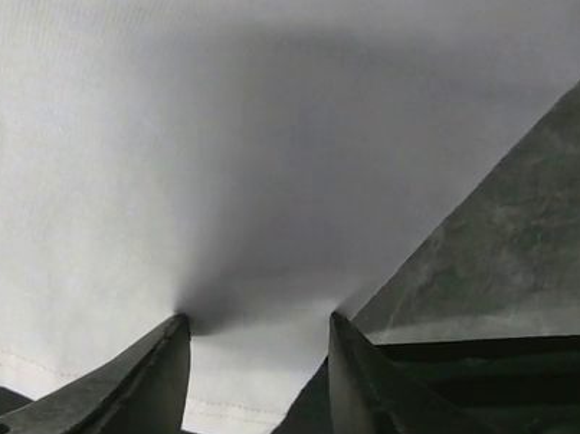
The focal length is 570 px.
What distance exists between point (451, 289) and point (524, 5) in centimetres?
7.1

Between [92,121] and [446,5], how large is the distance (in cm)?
6.6

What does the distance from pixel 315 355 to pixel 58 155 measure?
84 millimetres

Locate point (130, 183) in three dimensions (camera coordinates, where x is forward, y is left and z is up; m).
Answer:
(0.118, 0.033, 0.007)

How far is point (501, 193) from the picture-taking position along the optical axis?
4.44 inches

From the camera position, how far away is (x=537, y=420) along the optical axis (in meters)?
0.161

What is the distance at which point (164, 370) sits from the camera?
11.0 centimetres

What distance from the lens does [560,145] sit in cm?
10.4

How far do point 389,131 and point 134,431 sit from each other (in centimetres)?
6.8

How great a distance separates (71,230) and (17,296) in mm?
33

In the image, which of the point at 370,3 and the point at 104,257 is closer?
the point at 370,3

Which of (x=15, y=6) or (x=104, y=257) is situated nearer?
(x=15, y=6)

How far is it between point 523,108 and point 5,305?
5.28 inches

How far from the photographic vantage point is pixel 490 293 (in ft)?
0.448

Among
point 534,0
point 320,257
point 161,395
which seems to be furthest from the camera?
point 320,257

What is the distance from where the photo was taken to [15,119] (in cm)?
10.8

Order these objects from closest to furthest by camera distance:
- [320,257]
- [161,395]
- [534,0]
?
[534,0] < [161,395] < [320,257]

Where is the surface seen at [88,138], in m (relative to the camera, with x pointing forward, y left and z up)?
(0.111, 0.039, 0.015)

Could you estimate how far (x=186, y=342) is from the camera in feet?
0.438

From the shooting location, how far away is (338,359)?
11.7 cm

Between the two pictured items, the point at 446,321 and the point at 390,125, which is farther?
the point at 446,321

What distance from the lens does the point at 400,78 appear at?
0.312 feet

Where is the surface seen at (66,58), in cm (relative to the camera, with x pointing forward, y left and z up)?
(9.8, 3.8, 2.7)
